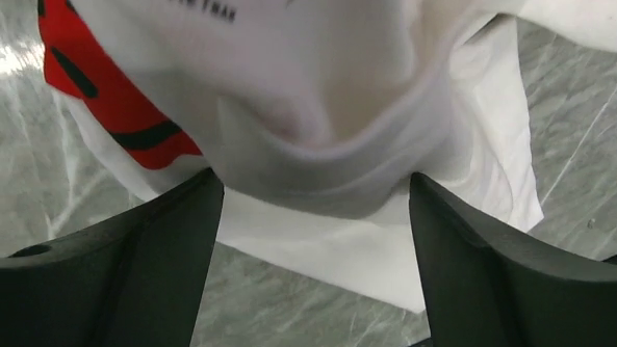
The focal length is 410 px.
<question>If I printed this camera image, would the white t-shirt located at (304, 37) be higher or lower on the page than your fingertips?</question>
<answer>higher</answer>
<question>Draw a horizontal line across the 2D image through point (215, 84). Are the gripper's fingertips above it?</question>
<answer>nope</answer>
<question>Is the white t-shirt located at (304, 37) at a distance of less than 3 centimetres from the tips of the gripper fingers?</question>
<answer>nope</answer>
